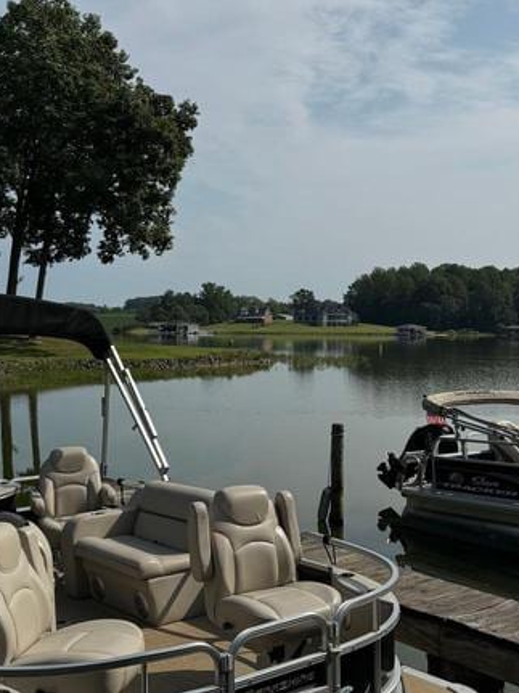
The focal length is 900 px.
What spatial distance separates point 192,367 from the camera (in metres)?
52.2

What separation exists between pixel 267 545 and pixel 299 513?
950cm

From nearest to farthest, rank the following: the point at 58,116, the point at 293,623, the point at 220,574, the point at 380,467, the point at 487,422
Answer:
the point at 293,623 → the point at 220,574 → the point at 487,422 → the point at 380,467 → the point at 58,116

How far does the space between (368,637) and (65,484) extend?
4.93 m

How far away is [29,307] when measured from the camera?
897 centimetres

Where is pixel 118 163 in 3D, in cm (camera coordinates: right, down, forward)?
(-694, -899, 4331)

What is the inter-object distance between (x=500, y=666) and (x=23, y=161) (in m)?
41.1

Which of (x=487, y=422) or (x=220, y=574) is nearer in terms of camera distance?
(x=220, y=574)

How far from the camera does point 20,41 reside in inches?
1686

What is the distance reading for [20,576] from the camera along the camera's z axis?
5.94 m

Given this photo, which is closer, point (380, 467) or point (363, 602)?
point (363, 602)

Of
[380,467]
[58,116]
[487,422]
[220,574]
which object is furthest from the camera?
[58,116]

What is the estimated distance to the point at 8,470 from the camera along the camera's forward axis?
19.9 meters

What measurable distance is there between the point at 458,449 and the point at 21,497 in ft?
26.9

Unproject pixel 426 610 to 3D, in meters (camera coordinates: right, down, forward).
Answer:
(1.44, 2.26, 7.91)

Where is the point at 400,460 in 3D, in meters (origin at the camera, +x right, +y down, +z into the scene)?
(2.72, 2.18, 17.51)

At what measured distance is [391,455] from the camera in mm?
18135

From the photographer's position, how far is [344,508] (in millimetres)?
17596

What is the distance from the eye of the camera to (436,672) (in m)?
8.16

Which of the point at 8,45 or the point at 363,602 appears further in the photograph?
the point at 8,45

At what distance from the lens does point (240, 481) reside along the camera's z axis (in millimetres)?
18971

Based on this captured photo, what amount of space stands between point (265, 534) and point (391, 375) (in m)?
45.7

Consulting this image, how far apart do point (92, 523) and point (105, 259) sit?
130ft
